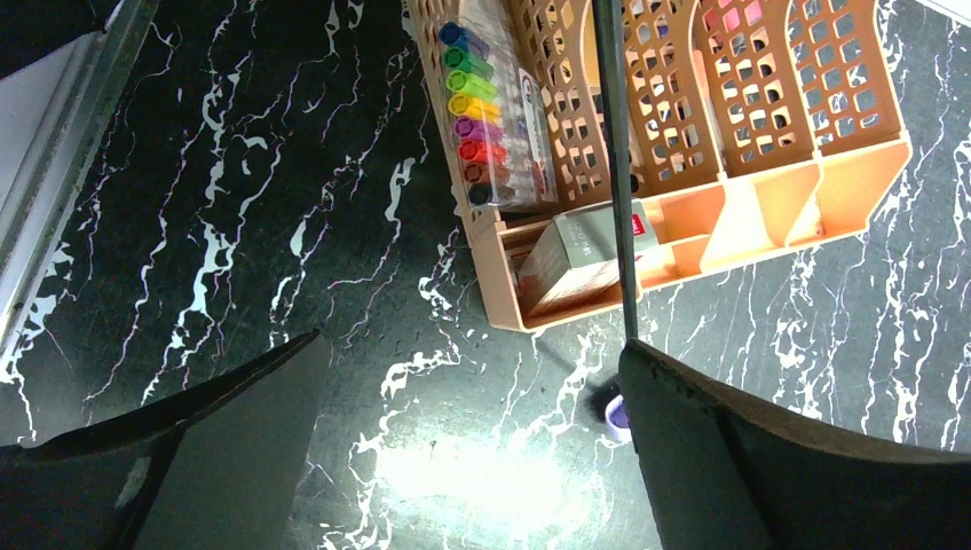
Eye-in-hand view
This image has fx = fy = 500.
(1) How far is the thin dark shaft at pixel (608, 29) from the end effector fingertips? Answer in centimeters.
Solution: roughly 11.1 cm
